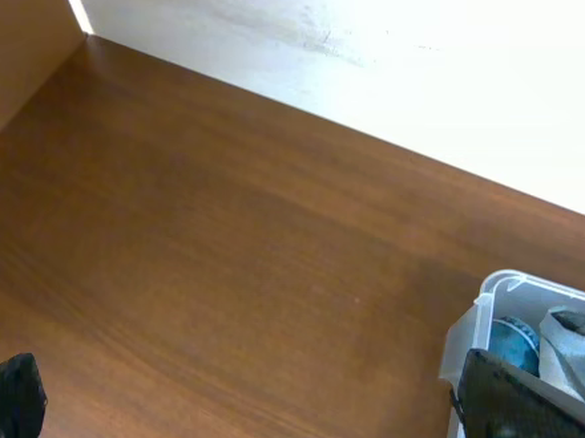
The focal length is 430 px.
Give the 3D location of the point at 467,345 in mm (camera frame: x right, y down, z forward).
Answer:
(161, 118, 413)

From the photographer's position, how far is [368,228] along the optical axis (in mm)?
574

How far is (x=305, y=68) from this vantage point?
59.1 cm

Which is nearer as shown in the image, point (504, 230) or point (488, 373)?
point (488, 373)

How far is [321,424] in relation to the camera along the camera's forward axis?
46.5cm

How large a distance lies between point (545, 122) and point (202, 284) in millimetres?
443

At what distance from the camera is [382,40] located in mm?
510

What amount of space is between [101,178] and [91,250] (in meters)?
0.110

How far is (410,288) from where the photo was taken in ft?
1.770

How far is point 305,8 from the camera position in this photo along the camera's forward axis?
0.516 metres

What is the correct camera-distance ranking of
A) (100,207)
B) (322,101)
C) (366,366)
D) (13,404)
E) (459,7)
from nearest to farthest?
(13,404) < (459,7) < (366,366) < (100,207) < (322,101)

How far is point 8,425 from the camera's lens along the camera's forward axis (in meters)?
0.077

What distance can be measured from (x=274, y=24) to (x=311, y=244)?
0.287m

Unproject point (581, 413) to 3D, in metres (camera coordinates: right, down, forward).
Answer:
(0.045, 0.030, 0.070)

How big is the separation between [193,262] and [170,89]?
11.66 inches

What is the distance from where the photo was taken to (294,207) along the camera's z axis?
1.914 feet

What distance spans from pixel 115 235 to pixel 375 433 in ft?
1.289

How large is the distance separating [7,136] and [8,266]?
21.7 centimetres

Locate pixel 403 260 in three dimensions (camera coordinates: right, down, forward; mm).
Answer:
(138, 53, 556)

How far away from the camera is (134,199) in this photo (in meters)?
0.577

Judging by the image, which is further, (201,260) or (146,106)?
(146,106)

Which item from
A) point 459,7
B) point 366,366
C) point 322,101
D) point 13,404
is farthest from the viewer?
point 322,101

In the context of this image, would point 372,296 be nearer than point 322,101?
Yes
